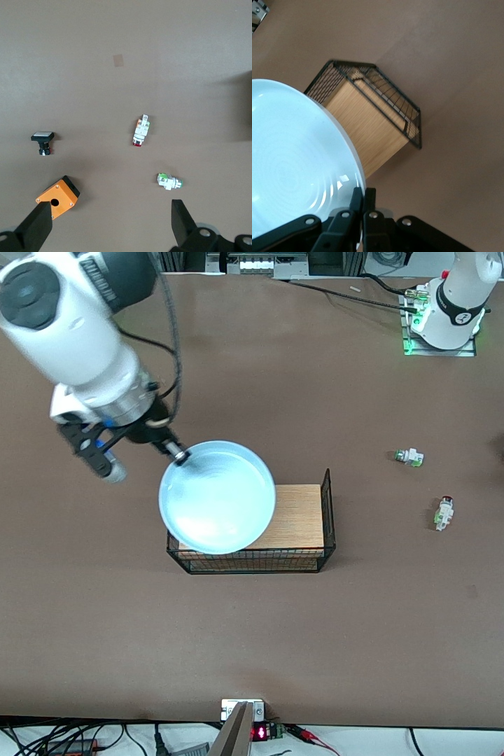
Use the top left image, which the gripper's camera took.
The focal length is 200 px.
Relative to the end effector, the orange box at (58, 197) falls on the left.
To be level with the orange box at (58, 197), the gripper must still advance 33.7cm.
